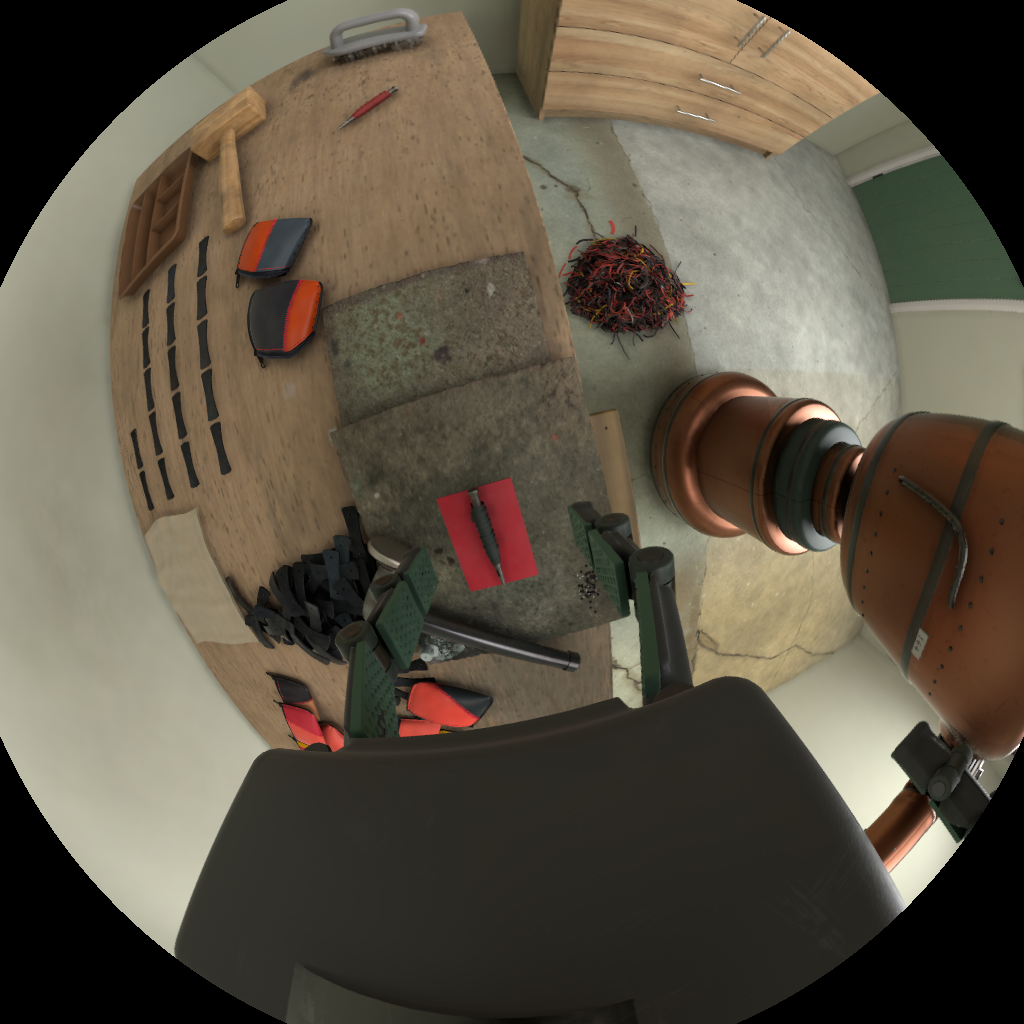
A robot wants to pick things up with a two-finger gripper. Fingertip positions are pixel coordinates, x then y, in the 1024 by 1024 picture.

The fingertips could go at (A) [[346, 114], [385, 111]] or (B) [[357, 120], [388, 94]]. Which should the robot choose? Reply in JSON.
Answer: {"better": "A", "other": "too_narrow"}

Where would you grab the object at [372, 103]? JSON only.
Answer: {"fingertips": [[356, 105], [390, 108]]}

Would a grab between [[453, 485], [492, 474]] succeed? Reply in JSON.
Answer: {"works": false, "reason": "slips"}

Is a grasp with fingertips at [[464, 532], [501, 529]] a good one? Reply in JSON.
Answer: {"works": true}

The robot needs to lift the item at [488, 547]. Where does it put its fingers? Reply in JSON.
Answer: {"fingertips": [[469, 541], [507, 532]]}

